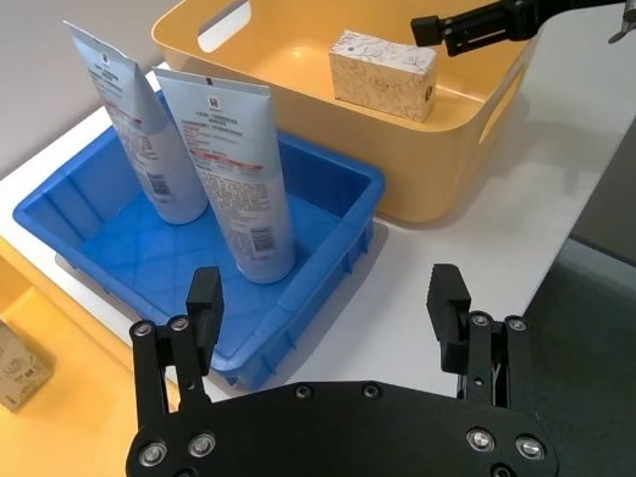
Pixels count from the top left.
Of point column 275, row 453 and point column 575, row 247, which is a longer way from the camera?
As for point column 275, row 453 and point column 575, row 247, the farther away is point column 575, row 247.
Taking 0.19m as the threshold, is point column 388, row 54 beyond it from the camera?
yes
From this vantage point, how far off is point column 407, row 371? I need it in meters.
Relative to the camera, point column 407, row 371 sits at a depth of 0.328m.
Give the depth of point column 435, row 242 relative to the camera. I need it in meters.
From the viewpoint of this photo, point column 435, row 242 is 0.388m away.
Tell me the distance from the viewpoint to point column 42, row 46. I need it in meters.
In camera coordinates, point column 42, row 46 has a depth of 0.442m.
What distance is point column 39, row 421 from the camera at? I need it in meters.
The range from the camera to point column 39, row 421 is 0.335m.
